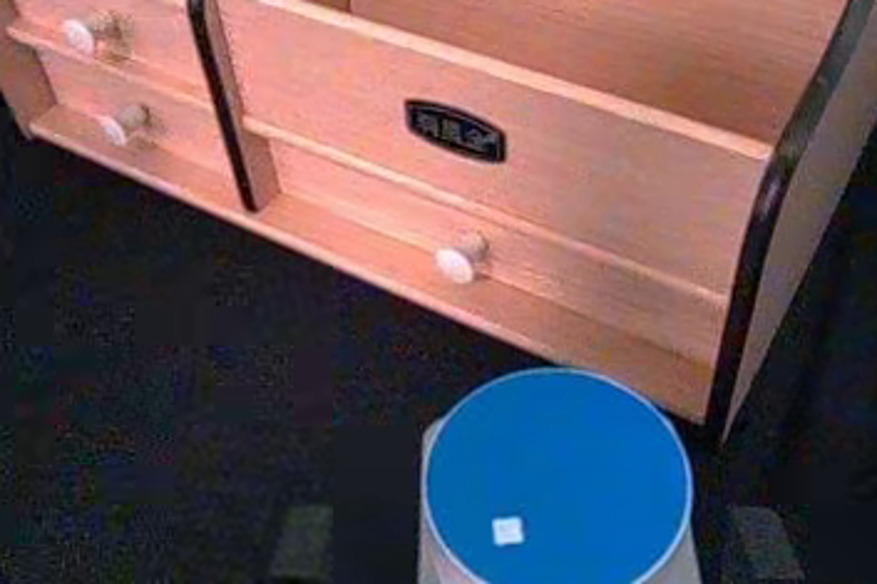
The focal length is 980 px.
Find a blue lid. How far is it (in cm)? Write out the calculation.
Location: (555, 473)
Endpoints: (425, 472), (689, 501)
Size in pixels = √((689 − 425)² + (501 − 472)²) = 266 px
Physical size ≈ 5.1 cm
Distance = focal length × physical size / size in pixels = 980 × 5.1 / 266 = 18.8 cm
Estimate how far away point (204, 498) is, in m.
0.26
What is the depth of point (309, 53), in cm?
26.5
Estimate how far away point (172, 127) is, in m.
0.33
